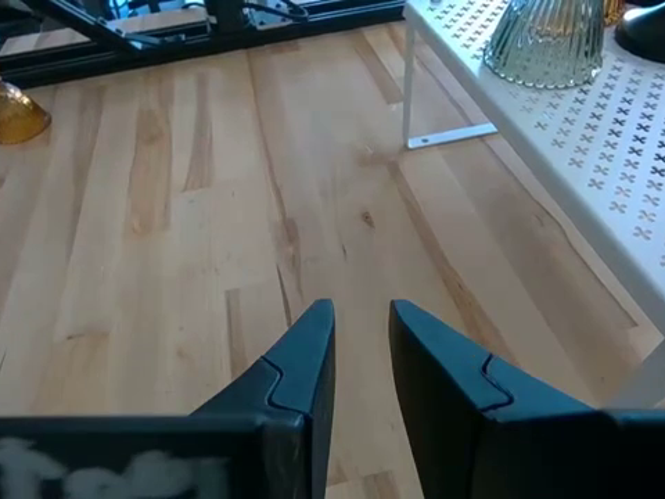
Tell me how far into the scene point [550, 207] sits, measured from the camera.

Roughly 0.390m from the viewpoint.

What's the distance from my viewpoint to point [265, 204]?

It's 0.416m away.

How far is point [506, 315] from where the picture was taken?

Around 0.325m.

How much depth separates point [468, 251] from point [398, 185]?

I'd say 0.056m.

